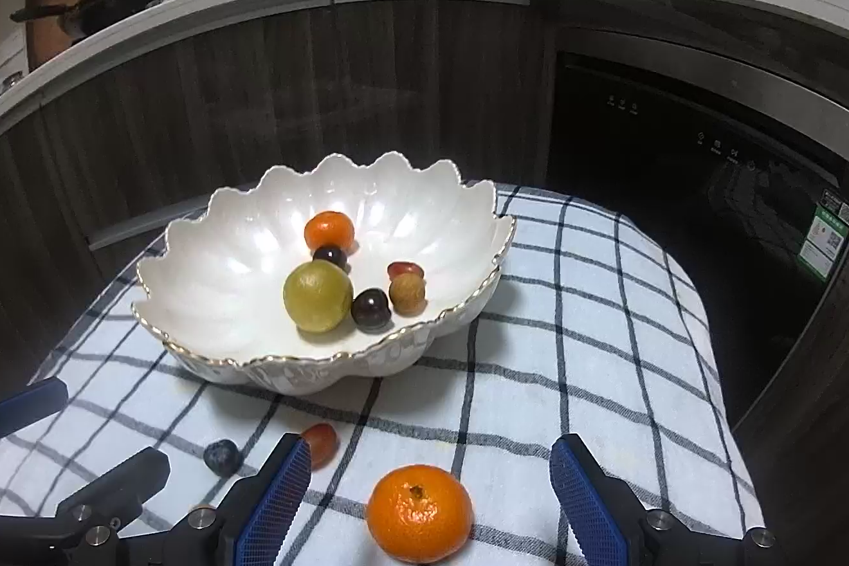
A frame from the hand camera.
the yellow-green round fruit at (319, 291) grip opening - 5 cm
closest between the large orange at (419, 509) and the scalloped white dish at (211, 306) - The large orange
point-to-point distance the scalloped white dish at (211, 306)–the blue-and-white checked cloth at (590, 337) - 29 cm
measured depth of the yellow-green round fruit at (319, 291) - 24 cm
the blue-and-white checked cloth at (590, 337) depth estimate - 26 cm
